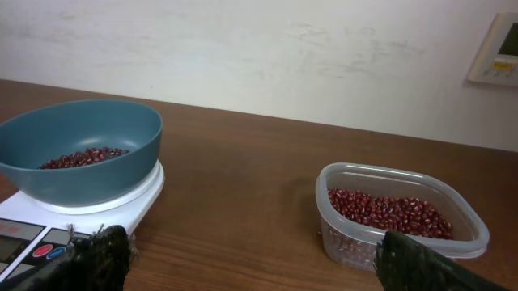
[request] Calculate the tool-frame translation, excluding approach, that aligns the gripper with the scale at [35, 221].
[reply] It's 23.7 cm to the left and 11.8 cm down.
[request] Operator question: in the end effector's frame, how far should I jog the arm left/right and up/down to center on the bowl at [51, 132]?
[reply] The alignment correction needed for the bowl at [51, 132] in the gripper's own frame is 26.7 cm to the left and 5.4 cm down.
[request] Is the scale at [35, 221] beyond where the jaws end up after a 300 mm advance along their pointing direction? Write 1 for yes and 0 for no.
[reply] 0
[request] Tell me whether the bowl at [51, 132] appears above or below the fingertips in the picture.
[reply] In the picture, the bowl at [51, 132] is above the fingertips.
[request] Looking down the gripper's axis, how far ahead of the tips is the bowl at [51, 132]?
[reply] Roughly 23.9 cm ahead of the tips.
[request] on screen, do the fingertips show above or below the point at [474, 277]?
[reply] In the picture, the fingertips are above the point at [474, 277].
